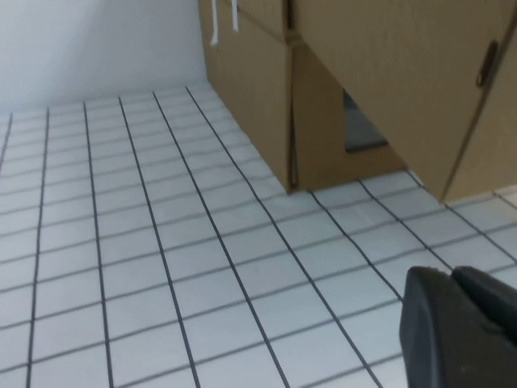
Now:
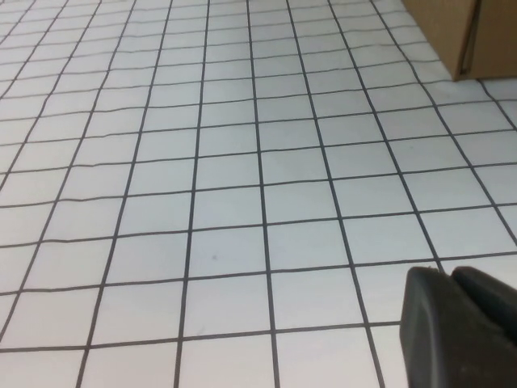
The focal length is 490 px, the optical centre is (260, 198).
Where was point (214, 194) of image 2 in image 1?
[53, 362]
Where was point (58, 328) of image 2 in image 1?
out of view
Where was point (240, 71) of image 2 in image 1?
[81, 210]
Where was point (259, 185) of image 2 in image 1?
[105, 341]
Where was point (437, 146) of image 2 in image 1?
[279, 264]
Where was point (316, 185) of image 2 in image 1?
[166, 329]
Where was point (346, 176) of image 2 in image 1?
[196, 312]
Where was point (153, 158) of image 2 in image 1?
out of view
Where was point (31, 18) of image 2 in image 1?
out of view
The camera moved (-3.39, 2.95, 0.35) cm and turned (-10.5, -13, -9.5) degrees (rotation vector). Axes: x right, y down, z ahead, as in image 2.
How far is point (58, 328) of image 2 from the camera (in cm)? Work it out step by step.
In image 1: out of view, so can't triangulate
Estimated depth ≈ 27.3 cm
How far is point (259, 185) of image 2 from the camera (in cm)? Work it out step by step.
In image 1: (105, 341)
Lens distortion: small
With the camera's turn undone = (105, 341) rotated by (10.5, 13, 9.5) degrees = (211, 227)
Shift in x = 211 - 259 = -48 px
Pixels from centre = 211 - 260 = -49 px
Depth = (focal length × move right - pixels from centre × move ahead) / shift = (490 × (-3.39) - (-49) × 0.35) / (-48) = (-1661.1 - (-17.15)) / (-48) = -1643.95 / (-48) = 34.2 cm
